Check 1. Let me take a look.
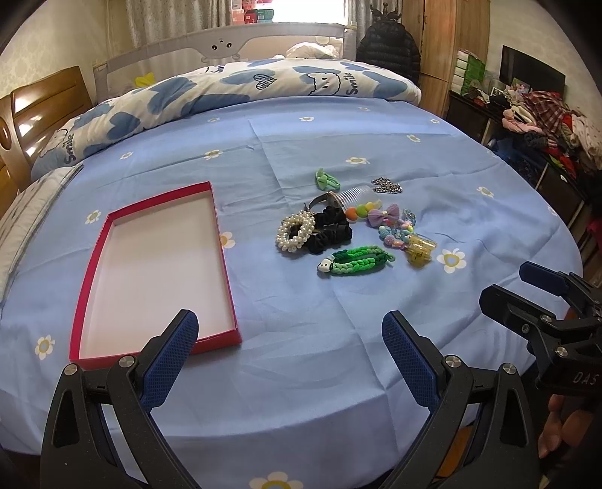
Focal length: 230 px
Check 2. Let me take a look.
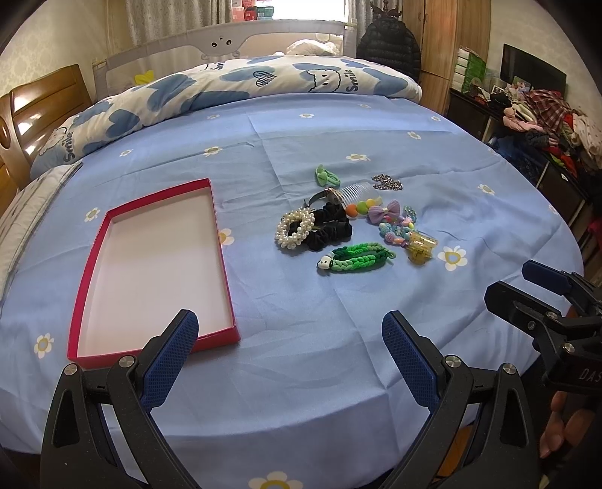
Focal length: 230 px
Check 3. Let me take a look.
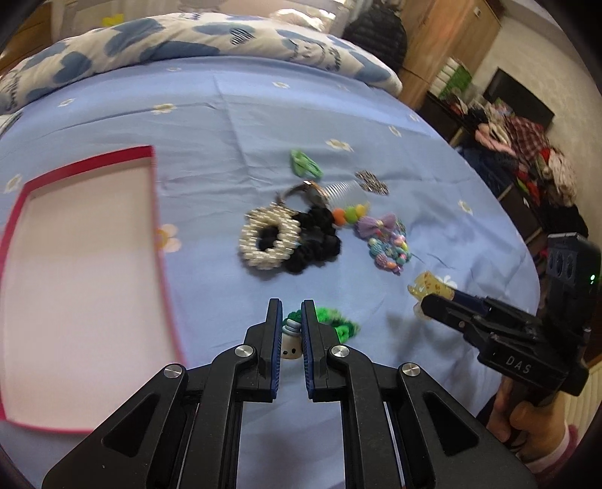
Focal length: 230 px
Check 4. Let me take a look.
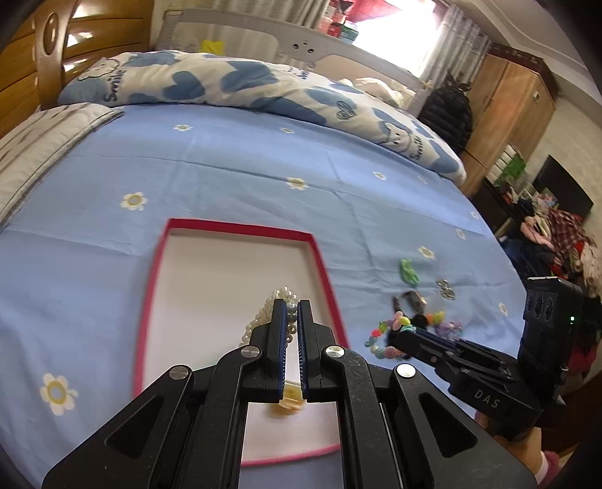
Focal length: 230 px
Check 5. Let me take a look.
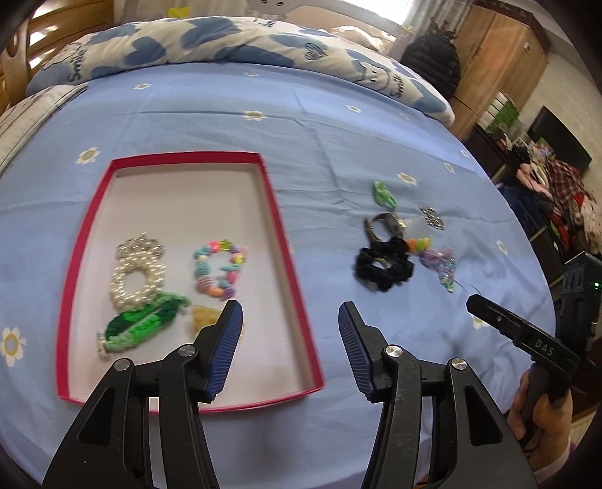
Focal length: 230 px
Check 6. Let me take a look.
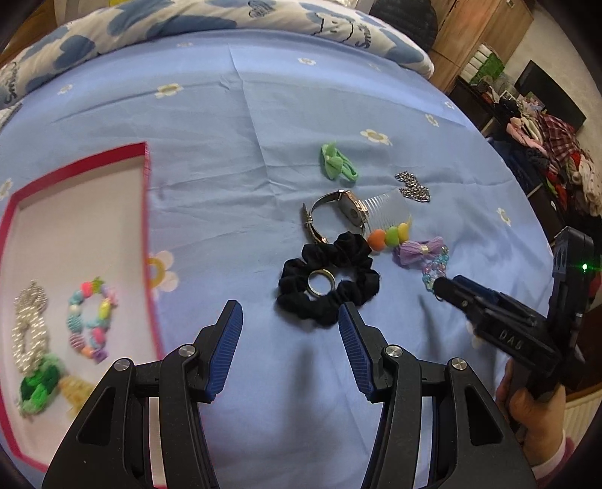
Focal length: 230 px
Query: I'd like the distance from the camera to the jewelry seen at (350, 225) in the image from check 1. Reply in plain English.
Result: Maybe 12.9 inches.
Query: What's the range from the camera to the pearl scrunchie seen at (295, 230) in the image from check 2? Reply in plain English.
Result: I'd say 11.5 inches.
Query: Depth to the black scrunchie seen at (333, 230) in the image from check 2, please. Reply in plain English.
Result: It's roughly 11.5 inches from the lens.
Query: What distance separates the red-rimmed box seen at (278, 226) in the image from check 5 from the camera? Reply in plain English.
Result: 9.3 inches or so.
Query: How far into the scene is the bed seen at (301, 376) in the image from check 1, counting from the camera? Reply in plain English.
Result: Roughly 7.2 inches from the viewpoint.
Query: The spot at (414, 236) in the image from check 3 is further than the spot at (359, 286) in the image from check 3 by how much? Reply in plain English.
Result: 3.0 inches more distance.
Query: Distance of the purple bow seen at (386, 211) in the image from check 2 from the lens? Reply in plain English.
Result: 12.1 inches, roughly.
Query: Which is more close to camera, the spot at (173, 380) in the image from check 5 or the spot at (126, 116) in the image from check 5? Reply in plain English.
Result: The spot at (173, 380) in the image from check 5 is closer.
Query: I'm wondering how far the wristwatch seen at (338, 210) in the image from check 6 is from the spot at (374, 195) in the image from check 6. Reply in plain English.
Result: I get 2.3 inches.
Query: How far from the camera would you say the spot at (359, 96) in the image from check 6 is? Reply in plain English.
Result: 14.9 inches.
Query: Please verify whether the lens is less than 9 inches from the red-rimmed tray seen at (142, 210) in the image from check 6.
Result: Yes
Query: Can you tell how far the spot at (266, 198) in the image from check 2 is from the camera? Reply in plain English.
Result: Looks like 14.5 inches.
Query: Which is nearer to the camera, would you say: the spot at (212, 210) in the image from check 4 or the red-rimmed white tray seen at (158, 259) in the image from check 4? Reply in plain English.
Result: the red-rimmed white tray seen at (158, 259) in the image from check 4
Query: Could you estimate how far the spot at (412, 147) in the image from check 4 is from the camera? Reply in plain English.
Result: It's about 34.2 inches away.
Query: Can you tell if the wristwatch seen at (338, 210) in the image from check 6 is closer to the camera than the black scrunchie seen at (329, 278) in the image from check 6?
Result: No
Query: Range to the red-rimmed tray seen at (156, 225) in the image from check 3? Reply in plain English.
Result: 7.8 inches, roughly.
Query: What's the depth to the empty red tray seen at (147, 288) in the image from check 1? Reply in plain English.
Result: Estimated at 10.0 inches.
